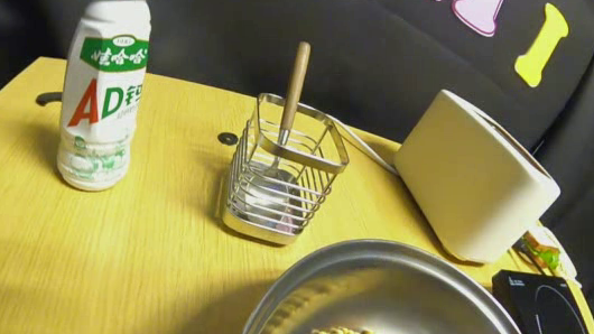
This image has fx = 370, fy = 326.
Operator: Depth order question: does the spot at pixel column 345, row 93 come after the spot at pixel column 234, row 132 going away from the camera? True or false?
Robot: True
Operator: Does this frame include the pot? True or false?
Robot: True
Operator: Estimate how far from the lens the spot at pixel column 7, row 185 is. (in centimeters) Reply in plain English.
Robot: Around 21.7 cm.
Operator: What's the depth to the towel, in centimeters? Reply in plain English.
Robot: I can't tell, because I don't see any towel.
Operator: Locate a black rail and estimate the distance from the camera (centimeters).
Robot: I don't see a black rail.
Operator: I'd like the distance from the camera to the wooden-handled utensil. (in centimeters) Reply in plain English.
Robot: Approximately 32.9 cm.
